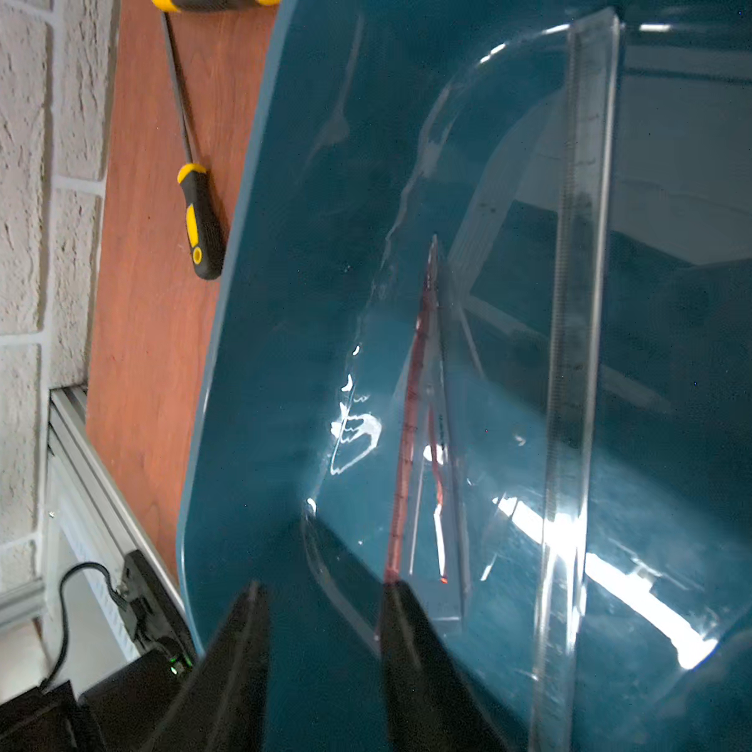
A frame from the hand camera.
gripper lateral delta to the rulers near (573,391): right: 6.9 cm
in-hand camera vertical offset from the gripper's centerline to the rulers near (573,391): up: 2.8 cm
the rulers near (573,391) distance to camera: 12.3 cm
